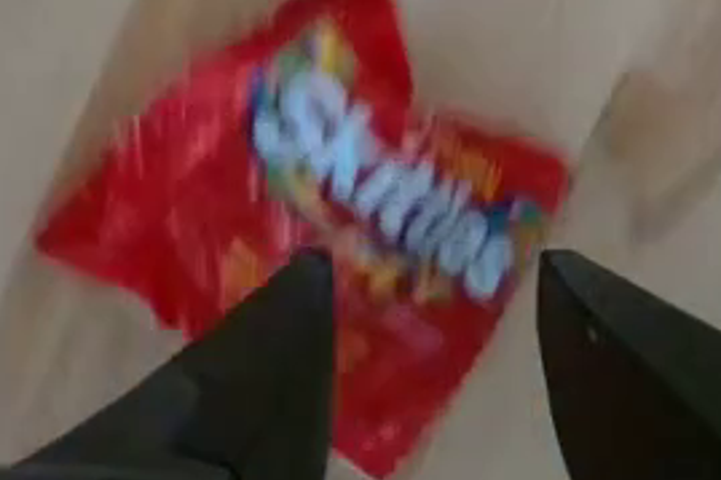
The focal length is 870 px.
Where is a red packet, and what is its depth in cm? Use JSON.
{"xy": [285, 156], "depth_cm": 13.7}
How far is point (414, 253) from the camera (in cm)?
14.6
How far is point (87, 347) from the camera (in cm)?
14.6
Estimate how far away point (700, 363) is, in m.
0.074
